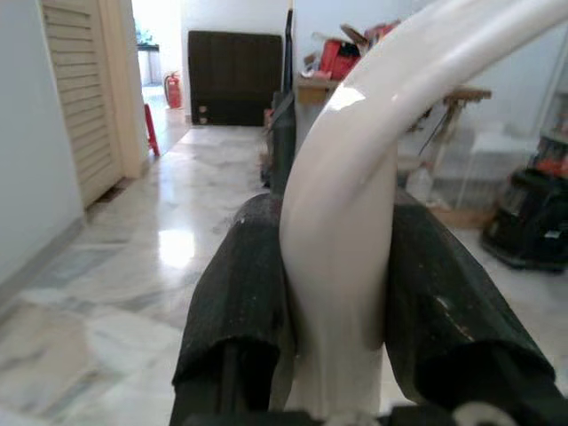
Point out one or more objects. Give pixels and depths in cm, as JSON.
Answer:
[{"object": "dustpan handle", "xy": [356, 231], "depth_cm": 6.1}]

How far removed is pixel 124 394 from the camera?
35.73 inches

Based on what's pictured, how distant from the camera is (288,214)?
0.209 feet

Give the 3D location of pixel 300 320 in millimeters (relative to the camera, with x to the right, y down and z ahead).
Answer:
(3, 22, 71)

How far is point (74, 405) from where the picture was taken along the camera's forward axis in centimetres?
88.0

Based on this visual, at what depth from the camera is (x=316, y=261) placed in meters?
0.063

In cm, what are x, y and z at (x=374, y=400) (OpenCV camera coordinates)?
(2.2, 4.7, 8.6)

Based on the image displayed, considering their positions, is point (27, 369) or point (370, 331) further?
point (27, 369)

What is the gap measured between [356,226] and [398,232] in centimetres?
1.2

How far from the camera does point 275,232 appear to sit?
0.238ft

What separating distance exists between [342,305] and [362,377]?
0.023 m

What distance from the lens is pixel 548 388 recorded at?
73 millimetres

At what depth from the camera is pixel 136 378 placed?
94.8 cm

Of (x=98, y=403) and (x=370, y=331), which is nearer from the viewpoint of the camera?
(x=370, y=331)

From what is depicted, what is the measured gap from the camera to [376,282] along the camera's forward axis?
2.61 inches
